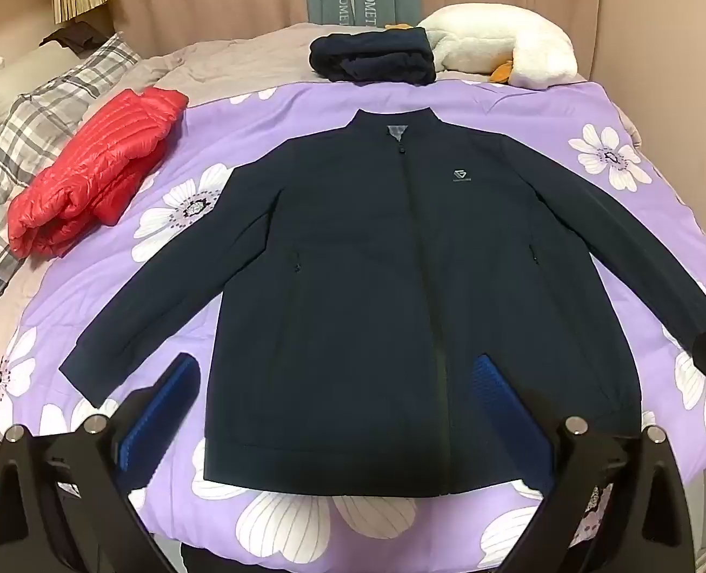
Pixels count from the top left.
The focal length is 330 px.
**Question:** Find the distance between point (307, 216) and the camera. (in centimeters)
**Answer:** 47.1cm

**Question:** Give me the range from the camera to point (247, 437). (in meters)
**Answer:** 0.295m

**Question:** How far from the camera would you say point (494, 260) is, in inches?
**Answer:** 15.7in

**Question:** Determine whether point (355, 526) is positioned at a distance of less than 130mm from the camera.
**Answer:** no

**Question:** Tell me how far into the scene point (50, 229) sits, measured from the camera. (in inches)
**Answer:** 17.8in

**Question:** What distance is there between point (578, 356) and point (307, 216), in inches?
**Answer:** 15.9in

